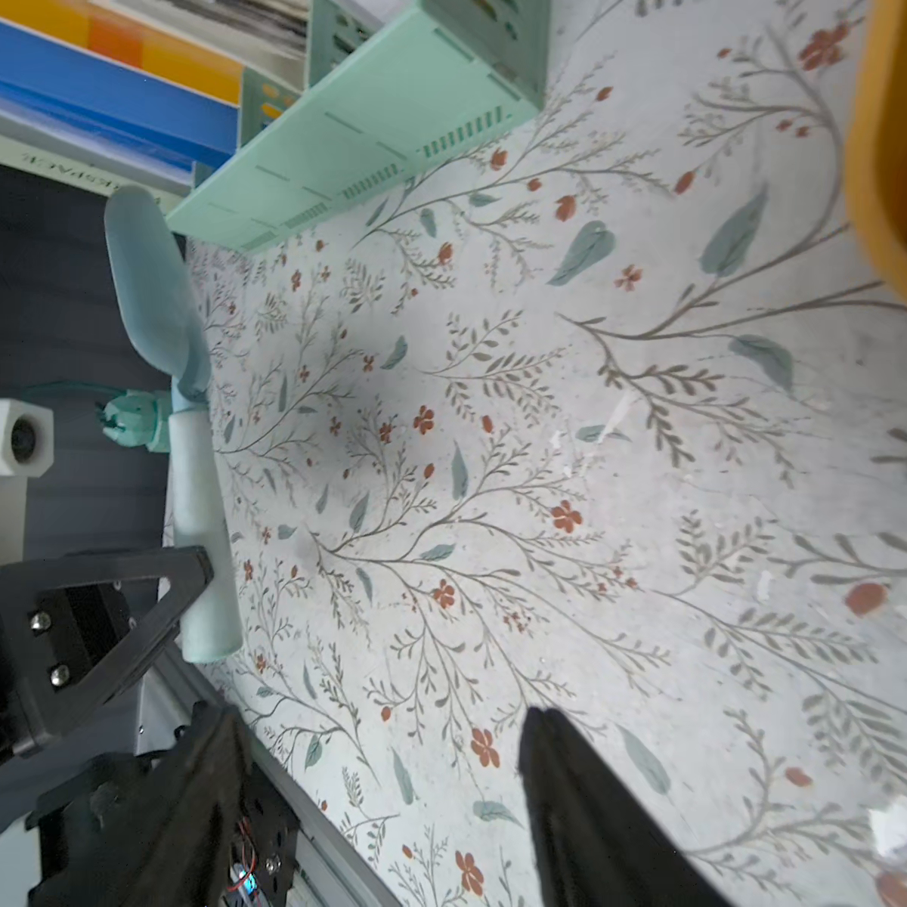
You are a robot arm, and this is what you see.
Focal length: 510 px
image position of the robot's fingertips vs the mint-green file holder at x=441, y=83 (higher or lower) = Lower
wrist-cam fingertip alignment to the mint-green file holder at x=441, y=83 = Right: 2.4 cm / up: 12.4 cm
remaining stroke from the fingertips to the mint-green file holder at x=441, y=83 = 22.8 cm
